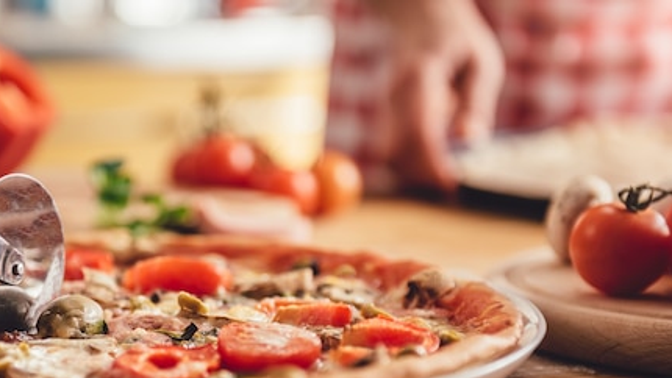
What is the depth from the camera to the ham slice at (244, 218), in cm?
112.9
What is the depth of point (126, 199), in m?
1.11
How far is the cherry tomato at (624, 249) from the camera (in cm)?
86.1
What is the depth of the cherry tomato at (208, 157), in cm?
131.0
